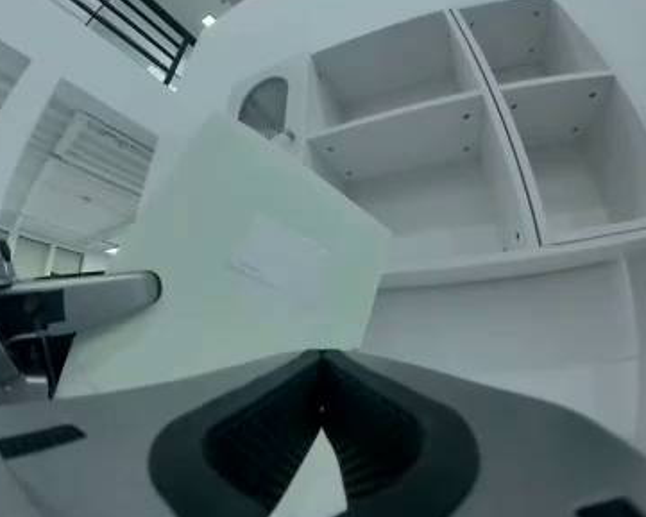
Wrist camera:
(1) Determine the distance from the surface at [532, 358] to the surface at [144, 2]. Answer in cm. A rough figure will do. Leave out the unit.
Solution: 334
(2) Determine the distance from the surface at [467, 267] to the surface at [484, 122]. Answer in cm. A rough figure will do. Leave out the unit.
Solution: 32
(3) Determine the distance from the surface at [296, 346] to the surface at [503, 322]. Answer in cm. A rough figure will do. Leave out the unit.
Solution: 54
